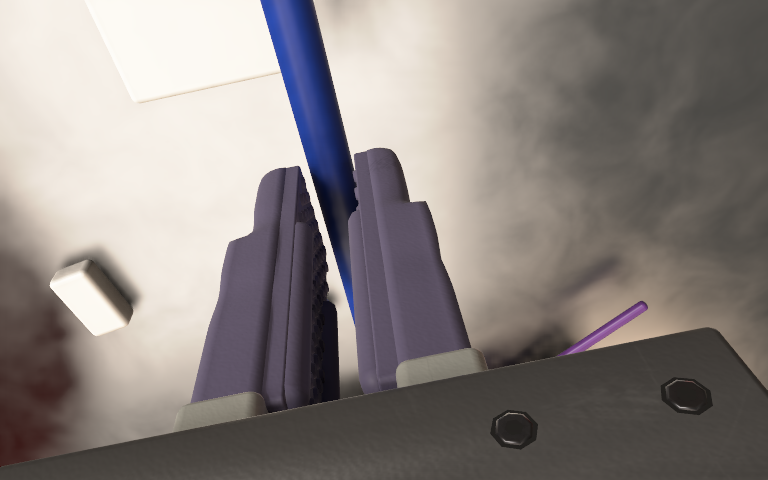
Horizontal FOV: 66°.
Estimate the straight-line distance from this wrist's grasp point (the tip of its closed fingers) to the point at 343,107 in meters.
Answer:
0.207

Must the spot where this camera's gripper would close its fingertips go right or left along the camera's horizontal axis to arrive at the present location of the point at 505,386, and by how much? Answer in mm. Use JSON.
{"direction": "right", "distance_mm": 25}

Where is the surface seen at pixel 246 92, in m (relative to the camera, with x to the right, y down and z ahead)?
(-0.079, -0.085, 0.337)

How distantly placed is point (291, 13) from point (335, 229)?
2.15 inches

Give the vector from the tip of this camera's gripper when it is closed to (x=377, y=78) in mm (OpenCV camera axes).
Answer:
(8, -84, 186)

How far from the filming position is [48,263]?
0.389 meters

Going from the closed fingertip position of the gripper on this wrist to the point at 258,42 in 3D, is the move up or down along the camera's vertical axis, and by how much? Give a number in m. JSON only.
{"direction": "up", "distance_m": 0.096}

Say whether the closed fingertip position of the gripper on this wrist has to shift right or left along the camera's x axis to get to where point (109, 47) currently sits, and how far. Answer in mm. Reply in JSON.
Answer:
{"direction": "left", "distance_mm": 132}

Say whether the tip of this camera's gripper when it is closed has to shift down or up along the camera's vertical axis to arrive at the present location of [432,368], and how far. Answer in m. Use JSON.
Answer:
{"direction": "down", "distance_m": 0.026}

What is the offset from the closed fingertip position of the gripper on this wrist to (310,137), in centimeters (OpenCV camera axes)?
(-0.6, -1.5, -1.4)

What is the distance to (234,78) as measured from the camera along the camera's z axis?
12.74 inches

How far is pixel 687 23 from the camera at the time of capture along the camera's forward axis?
337mm

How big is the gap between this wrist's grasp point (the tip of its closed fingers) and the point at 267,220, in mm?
31

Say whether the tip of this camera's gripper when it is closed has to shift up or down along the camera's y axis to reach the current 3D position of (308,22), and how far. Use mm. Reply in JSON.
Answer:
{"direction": "up", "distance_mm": 38}

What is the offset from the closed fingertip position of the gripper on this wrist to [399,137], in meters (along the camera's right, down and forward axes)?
(0.021, -0.054, 0.208)

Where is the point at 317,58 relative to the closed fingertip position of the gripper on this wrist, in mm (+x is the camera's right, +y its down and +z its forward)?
(-3, -31, -23)

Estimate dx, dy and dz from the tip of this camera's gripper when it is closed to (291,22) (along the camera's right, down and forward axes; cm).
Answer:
(-0.8, -3.7, -2.9)

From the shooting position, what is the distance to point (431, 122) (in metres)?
0.357
